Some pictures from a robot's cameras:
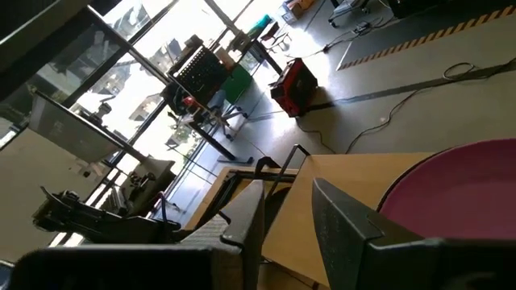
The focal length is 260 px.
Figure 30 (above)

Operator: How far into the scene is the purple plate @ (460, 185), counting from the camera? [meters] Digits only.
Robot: 0.27
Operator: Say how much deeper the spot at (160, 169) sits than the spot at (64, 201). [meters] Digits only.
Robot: 0.62
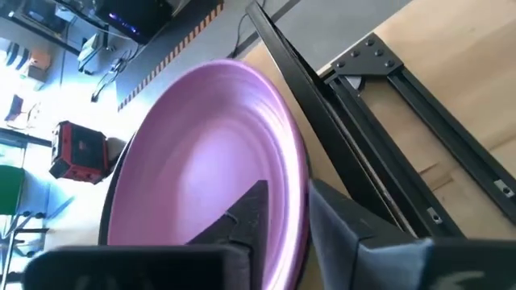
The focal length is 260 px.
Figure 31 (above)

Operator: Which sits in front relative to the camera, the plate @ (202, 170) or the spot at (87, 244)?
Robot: plate @ (202, 170)
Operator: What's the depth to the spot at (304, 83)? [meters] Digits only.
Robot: 0.15
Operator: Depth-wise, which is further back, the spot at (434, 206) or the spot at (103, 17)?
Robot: spot at (103, 17)
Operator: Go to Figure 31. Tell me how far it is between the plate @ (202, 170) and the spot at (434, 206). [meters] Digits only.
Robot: 0.21
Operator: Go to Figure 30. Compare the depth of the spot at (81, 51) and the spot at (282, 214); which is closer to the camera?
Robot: spot at (282, 214)
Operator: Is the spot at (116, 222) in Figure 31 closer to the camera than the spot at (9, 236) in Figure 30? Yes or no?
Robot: yes
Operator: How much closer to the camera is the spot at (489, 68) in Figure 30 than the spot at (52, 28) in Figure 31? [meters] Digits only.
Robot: 1.79
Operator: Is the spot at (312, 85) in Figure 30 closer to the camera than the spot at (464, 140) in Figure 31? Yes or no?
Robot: no
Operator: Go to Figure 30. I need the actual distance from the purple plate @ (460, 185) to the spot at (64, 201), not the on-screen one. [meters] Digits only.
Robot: 0.67
